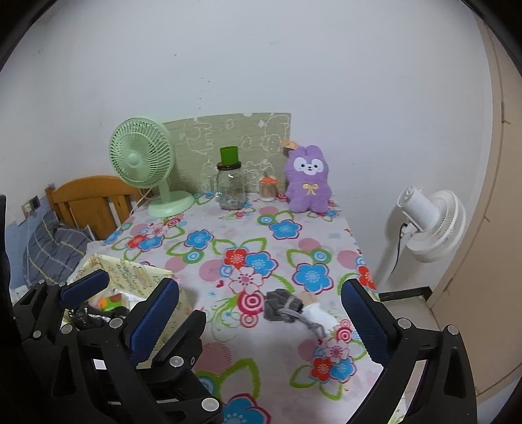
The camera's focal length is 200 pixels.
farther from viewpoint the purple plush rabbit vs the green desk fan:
the purple plush rabbit
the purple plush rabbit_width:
120 mm
